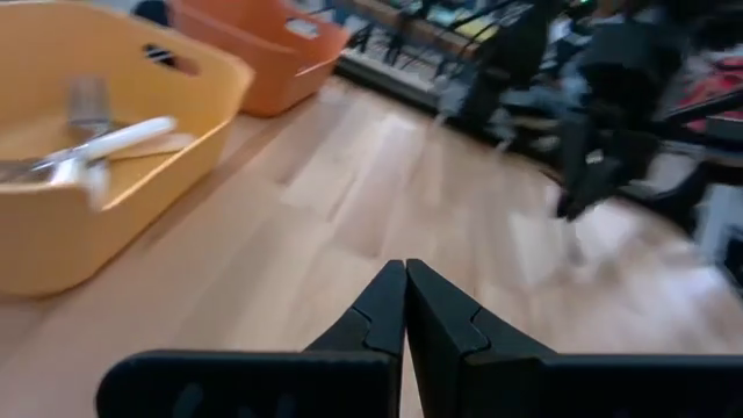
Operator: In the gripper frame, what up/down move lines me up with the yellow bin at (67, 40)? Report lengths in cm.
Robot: up 8.1
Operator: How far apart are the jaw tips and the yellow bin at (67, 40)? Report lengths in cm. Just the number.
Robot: 31.8
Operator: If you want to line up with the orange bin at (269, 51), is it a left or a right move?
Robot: left
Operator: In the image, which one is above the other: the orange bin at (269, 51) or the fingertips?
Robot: the orange bin at (269, 51)
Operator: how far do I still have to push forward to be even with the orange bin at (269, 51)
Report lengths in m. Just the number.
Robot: 0.282
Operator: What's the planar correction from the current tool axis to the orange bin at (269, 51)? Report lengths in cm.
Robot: left 10.8; up 7.7
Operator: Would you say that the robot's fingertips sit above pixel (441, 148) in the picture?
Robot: no
